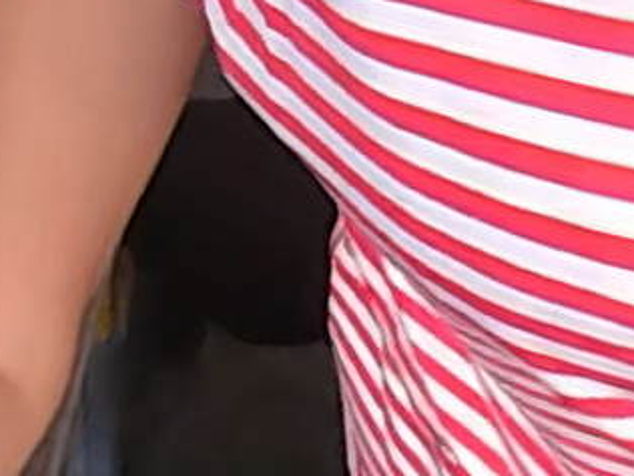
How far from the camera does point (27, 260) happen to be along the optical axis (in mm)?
418

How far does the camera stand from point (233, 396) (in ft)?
4.545

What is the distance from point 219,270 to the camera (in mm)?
1006

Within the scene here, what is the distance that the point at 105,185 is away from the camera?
0.430 metres

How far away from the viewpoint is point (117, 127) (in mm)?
426

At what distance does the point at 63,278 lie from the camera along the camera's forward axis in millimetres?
421

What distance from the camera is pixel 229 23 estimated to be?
0.259m

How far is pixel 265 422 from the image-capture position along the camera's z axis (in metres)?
1.399

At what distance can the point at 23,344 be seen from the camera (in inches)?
16.26
